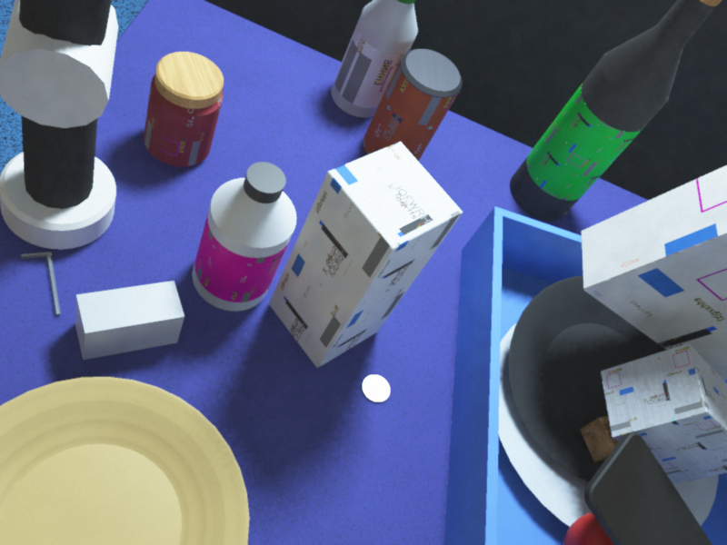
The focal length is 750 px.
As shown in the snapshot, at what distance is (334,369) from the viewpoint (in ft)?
2.150

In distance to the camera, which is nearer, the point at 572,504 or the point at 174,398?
the point at 174,398

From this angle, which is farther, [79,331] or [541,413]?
[541,413]

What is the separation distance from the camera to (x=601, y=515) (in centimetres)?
54.6

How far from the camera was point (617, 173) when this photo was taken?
3.617 ft

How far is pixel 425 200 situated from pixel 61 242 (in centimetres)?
30.7

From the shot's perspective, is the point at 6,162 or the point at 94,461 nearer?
the point at 94,461

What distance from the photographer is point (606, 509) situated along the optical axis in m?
0.549

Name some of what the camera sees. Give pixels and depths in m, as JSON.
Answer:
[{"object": "block", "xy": [128, 319], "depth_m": 0.568}, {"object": "coin", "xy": [375, 388], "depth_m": 0.656}]

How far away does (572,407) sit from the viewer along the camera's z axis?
27.43 inches

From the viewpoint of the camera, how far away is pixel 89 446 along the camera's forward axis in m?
0.548

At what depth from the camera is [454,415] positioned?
0.662 m

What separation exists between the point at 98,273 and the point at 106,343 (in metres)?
0.080

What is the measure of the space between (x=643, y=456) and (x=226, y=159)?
1.534 feet

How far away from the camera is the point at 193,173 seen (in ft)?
2.369

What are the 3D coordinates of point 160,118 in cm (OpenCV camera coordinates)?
(-18.2, -13.8, 66.8)

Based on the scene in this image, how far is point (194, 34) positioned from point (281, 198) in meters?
0.347

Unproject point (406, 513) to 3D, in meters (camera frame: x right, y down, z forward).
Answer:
(0.035, 0.196, 0.604)
